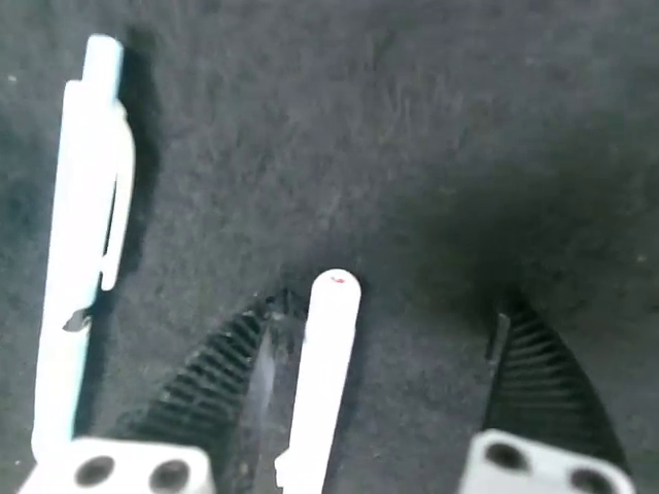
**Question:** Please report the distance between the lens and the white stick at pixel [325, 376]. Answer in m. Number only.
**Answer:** 0.123

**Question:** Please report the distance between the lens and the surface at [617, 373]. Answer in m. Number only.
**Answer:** 0.119

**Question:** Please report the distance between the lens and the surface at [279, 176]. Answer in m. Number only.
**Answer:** 0.101

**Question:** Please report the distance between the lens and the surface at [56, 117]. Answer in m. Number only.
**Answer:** 0.099

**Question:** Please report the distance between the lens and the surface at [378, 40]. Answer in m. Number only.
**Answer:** 0.086

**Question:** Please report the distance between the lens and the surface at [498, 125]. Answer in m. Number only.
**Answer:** 0.091

